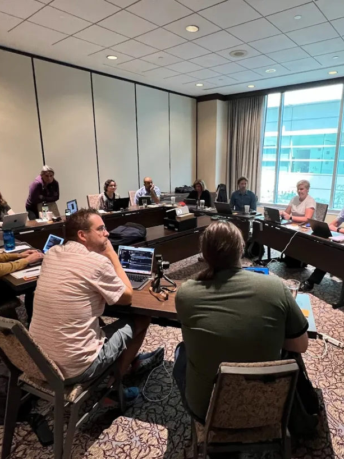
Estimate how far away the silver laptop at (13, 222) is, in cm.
329.3
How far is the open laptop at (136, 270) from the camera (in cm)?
213.3
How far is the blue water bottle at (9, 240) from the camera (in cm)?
259.2
